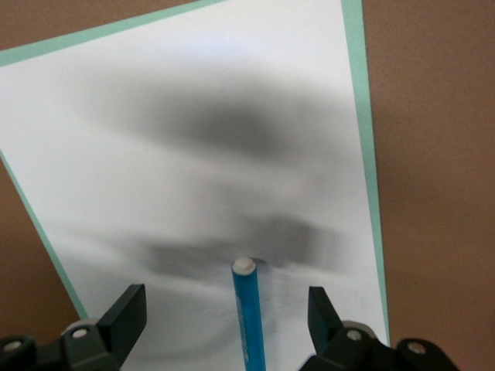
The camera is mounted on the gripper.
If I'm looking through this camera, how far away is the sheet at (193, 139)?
17.8 centimeters
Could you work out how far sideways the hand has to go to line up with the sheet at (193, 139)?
2.2 centimeters to the left
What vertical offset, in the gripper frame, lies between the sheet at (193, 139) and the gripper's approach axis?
8.6 centimeters up
